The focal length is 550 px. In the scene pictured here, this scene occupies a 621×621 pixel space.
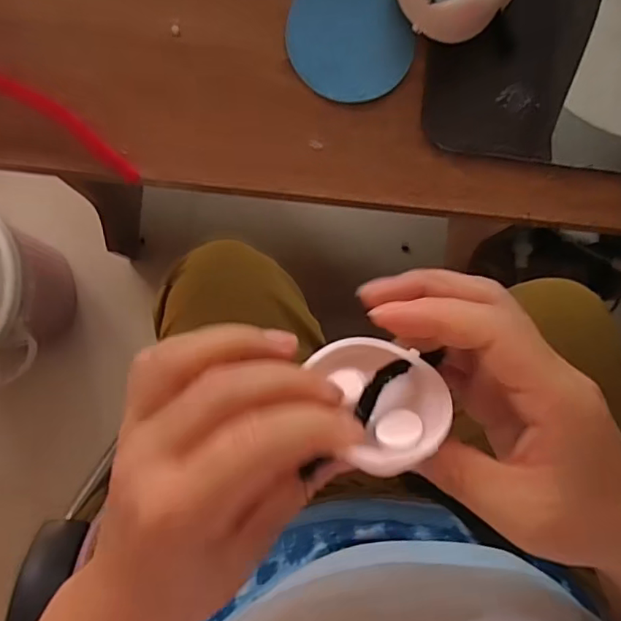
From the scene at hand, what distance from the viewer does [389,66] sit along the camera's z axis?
0.821ft

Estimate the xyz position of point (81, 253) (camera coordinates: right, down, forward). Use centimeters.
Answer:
(-37.8, -9.3, 92.7)

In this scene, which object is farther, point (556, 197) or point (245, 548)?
point (556, 197)

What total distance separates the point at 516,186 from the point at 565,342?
266 millimetres

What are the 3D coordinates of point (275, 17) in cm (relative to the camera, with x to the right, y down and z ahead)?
(-1.6, -13.3, 25.4)

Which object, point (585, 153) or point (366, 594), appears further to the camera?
point (366, 594)

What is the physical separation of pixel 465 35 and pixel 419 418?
0.555ft

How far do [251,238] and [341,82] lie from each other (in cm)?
72.0

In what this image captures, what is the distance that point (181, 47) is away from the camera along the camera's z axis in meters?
0.250

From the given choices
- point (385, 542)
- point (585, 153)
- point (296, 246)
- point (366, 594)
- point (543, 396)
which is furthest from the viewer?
point (296, 246)

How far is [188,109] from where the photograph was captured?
9.83 inches

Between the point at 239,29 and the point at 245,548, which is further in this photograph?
the point at 239,29

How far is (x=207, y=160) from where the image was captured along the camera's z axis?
9.79 inches

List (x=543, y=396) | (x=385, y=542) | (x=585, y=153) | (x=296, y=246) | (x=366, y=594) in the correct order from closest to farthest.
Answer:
(x=543, y=396), (x=585, y=153), (x=366, y=594), (x=385, y=542), (x=296, y=246)

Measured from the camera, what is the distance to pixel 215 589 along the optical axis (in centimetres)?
19.7

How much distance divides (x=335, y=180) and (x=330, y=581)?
0.688ft

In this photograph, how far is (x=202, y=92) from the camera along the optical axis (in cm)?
25.1

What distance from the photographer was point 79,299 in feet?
3.073

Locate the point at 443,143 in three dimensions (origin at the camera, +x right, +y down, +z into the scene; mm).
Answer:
(61, -77, 251)

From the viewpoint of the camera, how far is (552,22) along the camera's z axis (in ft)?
0.823

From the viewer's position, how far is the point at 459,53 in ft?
0.822

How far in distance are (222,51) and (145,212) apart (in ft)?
2.372
